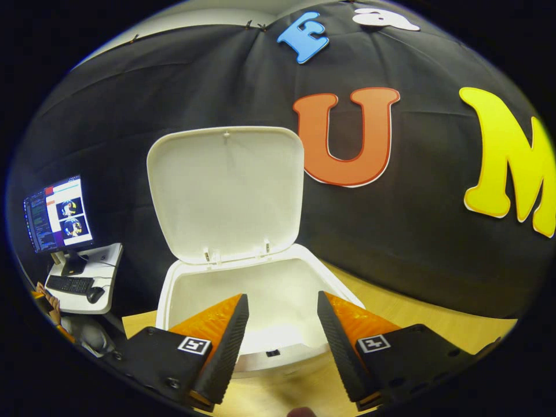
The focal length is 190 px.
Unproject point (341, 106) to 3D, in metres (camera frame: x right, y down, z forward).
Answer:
(0.156, -0.290, 0.376)

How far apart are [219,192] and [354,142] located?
0.34 meters

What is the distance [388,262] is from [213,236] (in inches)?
16.02

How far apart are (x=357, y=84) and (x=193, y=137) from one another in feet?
1.32

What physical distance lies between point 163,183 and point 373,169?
0.40m

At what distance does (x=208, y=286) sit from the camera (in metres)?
0.25

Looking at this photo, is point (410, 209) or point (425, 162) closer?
point (425, 162)

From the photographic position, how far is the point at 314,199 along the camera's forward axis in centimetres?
49.9

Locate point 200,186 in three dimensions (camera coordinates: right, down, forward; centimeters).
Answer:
(-9.3, -3.0, 20.6)

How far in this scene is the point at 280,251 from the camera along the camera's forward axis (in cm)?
27.7

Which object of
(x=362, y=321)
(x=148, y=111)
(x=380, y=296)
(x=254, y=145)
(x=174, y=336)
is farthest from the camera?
(x=148, y=111)

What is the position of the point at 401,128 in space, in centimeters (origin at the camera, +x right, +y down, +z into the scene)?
(25.1, -19.0, 28.4)

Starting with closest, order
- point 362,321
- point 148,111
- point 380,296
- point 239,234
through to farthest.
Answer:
point 362,321
point 239,234
point 380,296
point 148,111

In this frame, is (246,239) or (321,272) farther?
(246,239)

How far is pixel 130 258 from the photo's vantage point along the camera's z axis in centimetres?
74.9

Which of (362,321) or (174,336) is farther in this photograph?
(362,321)

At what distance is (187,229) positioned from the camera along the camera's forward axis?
22.2 centimetres

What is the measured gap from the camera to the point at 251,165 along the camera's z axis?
0.705 ft

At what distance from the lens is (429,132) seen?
244mm

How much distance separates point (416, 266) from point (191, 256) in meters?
0.47

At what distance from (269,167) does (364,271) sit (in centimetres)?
43.6

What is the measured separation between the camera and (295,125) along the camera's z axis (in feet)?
1.71

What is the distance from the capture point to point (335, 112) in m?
0.39
